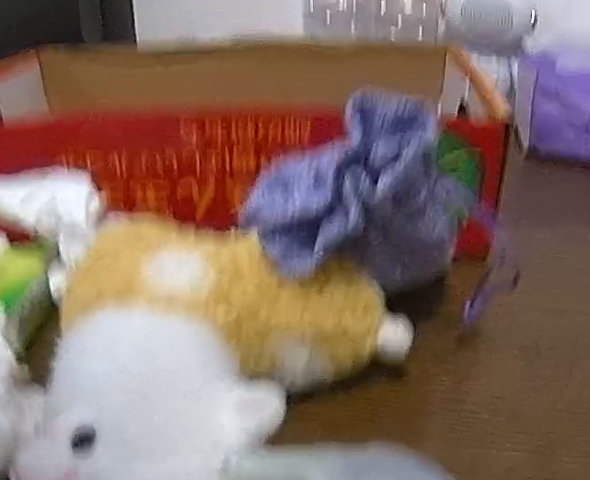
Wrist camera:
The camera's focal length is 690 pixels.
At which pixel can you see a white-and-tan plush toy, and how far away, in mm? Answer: x=182, y=336, 172 mm
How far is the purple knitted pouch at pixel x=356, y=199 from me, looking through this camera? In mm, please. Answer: 189 mm or so.
